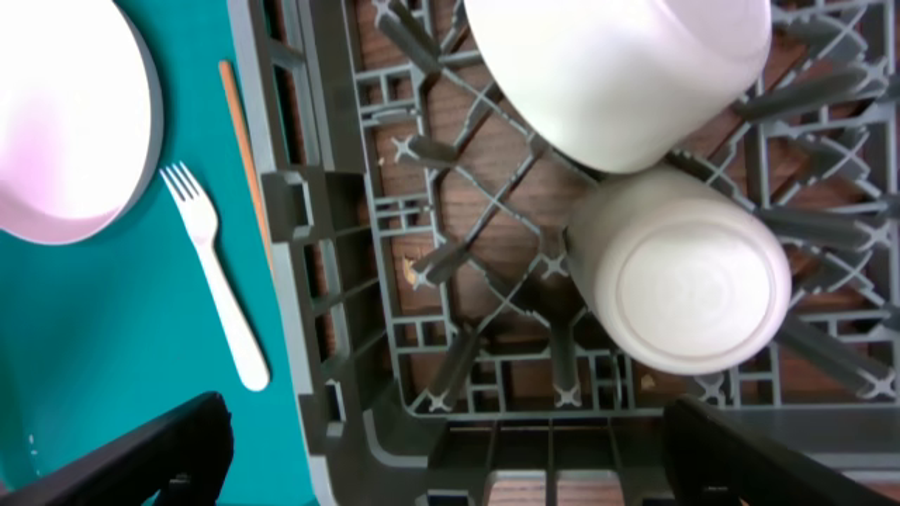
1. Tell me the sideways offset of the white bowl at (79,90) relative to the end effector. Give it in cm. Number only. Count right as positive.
-25.4
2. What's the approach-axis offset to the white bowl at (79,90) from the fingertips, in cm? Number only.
25.5
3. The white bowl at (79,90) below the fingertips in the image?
no
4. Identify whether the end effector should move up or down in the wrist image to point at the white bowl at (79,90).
up
